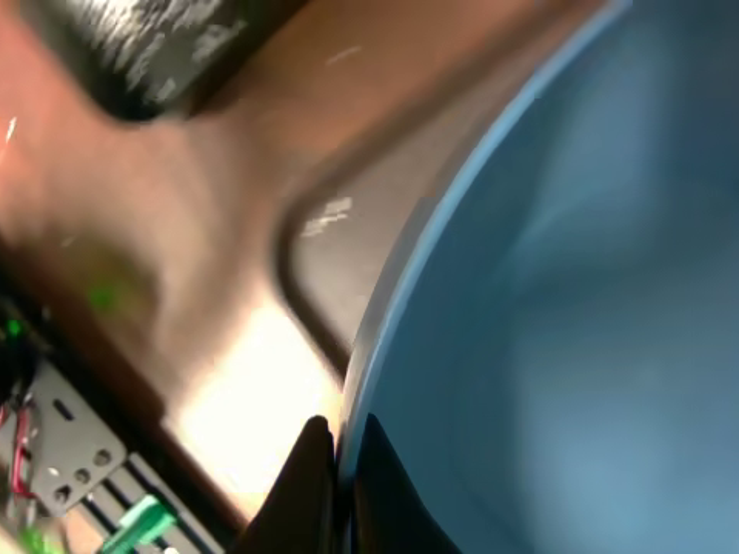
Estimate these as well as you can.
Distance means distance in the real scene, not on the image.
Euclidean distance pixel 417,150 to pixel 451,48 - 5.1 cm
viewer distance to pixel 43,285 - 29.0 cm
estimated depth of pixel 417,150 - 25.5 cm
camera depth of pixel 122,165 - 27.3 cm
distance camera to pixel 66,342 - 29.4 cm
